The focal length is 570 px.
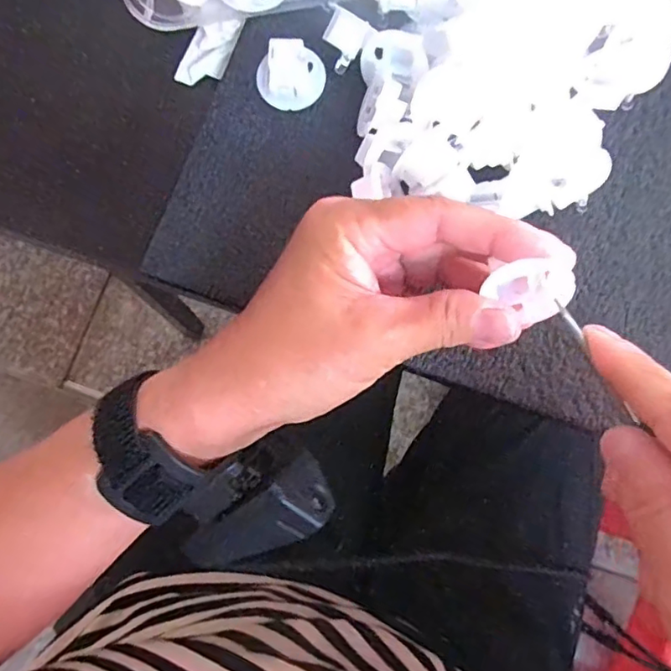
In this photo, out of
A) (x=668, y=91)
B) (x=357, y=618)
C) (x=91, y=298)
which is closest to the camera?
(x=668, y=91)

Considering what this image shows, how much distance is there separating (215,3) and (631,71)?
0.21 m

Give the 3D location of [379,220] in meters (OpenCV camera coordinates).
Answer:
(0.016, -0.041, 0.201)

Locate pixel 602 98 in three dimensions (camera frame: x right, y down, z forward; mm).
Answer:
(131, -116, 279)

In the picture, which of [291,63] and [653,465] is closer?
[653,465]

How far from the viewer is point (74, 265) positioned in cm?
102.6

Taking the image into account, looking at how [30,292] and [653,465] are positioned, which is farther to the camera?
[30,292]

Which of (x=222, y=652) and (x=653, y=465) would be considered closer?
(x=653, y=465)

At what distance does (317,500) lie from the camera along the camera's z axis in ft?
0.79

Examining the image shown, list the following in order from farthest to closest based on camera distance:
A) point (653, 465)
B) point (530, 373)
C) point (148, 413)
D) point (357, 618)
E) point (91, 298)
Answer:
point (91, 298)
point (357, 618)
point (530, 373)
point (148, 413)
point (653, 465)

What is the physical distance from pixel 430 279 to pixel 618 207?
0.362 feet

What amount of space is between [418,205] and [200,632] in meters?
0.25

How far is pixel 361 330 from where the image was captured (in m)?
0.20

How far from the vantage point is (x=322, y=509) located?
0.791ft

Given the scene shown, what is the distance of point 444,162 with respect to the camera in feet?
0.86

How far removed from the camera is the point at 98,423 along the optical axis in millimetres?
217

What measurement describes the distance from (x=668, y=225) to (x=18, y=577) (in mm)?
327

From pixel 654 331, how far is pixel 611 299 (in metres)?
0.02

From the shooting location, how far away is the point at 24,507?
0.22 metres

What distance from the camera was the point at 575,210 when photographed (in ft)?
0.89

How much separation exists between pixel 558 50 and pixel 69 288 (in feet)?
3.11

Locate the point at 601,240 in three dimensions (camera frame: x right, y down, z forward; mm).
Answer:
(127, -45, 272)

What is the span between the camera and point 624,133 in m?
0.28
